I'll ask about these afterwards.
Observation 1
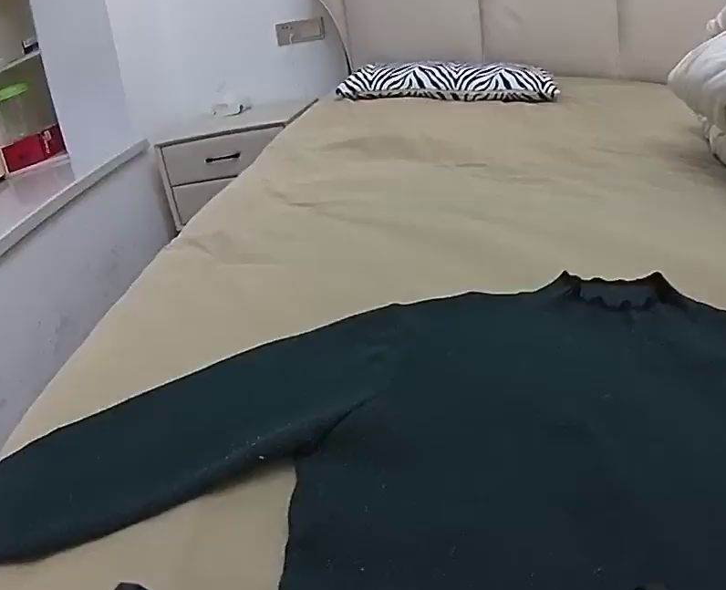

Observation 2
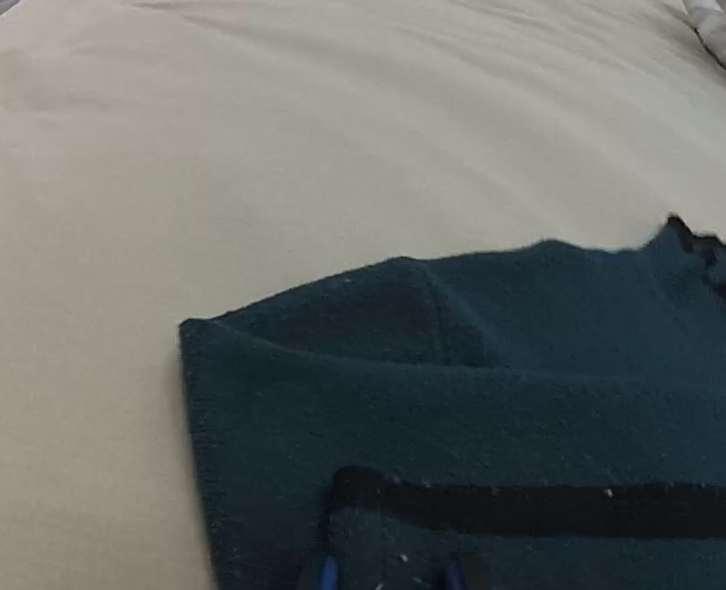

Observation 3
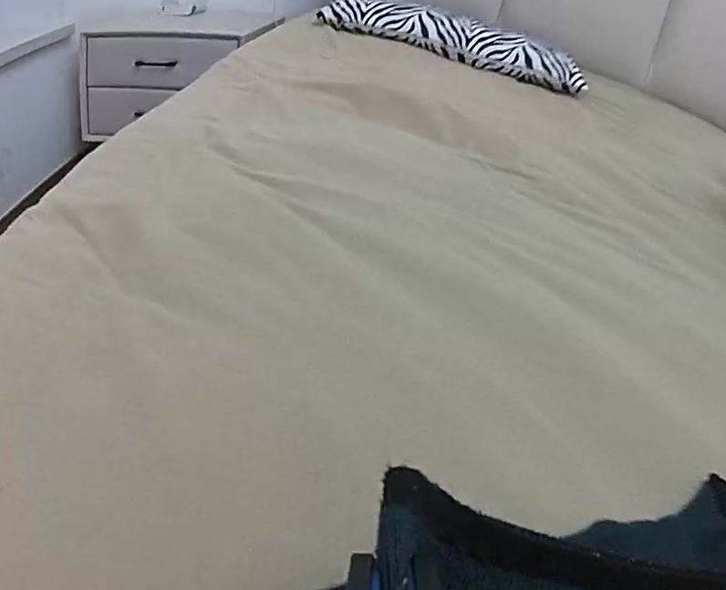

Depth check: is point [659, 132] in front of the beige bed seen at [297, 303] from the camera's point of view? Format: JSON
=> {"value": false}
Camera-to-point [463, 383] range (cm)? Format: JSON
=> {"value_cm": 29}
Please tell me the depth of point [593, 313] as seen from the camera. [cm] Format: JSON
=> {"value_cm": 37}
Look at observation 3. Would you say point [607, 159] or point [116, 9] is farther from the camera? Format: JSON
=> {"value": "point [116, 9]"}
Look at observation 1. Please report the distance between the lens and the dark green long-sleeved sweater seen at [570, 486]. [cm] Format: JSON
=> {"value_cm": 28}
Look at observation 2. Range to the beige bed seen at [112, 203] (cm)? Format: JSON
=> {"value_cm": 21}
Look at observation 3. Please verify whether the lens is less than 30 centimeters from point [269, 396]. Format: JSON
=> {"value": true}
